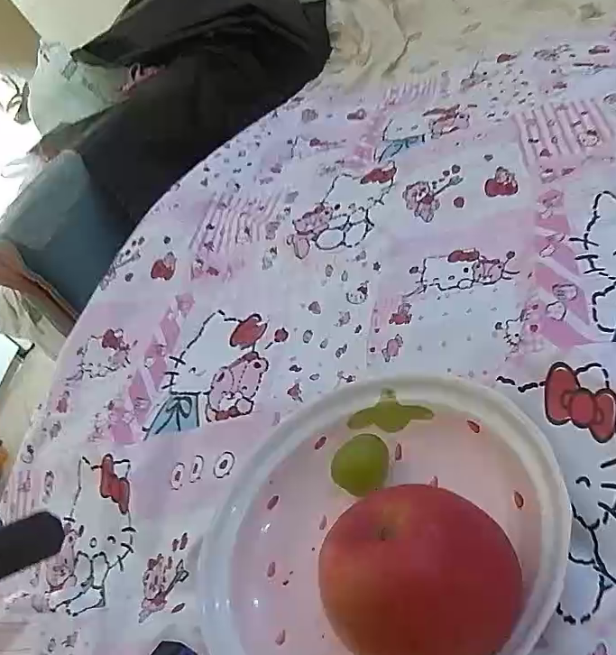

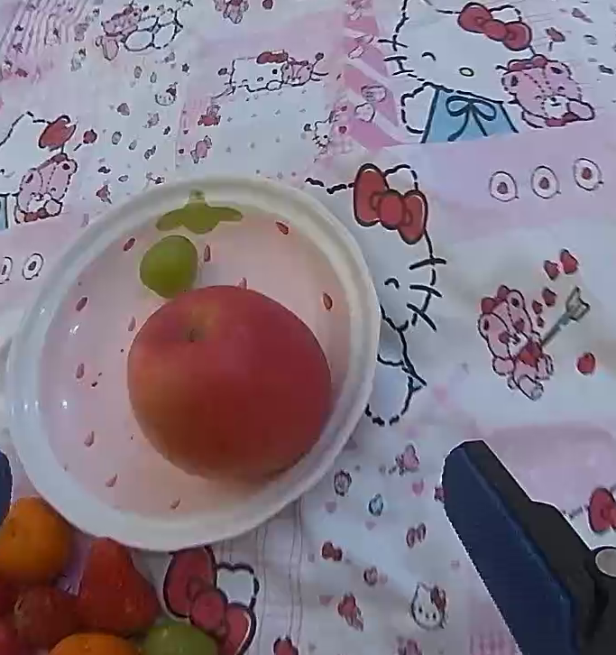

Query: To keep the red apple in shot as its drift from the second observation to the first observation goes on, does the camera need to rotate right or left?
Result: right
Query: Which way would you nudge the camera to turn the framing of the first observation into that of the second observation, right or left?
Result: right
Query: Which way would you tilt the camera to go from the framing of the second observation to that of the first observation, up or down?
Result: up
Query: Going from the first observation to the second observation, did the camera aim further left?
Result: no
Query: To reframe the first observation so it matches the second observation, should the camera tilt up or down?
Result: down
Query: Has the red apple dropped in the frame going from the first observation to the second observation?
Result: no
